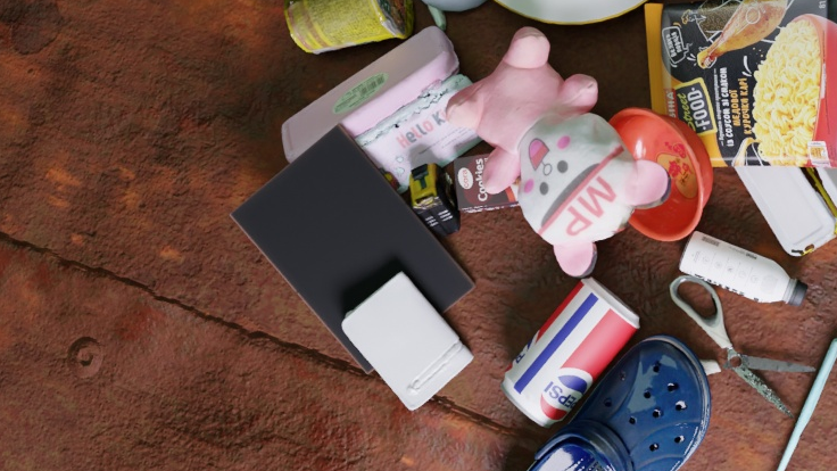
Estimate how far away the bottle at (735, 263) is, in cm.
96.6
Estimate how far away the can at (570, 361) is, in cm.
97.4
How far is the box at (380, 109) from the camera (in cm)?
106.3
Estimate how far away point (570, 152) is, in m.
0.92
